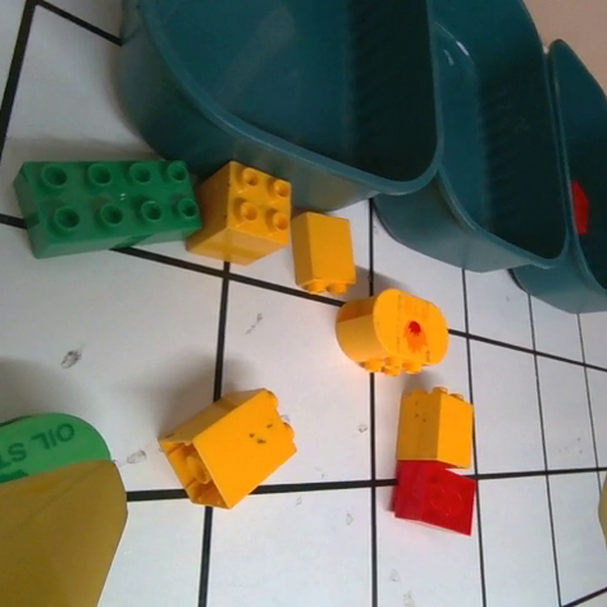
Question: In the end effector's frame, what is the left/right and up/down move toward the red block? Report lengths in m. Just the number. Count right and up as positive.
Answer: 0.043, -0.151

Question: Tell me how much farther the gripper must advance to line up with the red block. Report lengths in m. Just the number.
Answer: 0.137

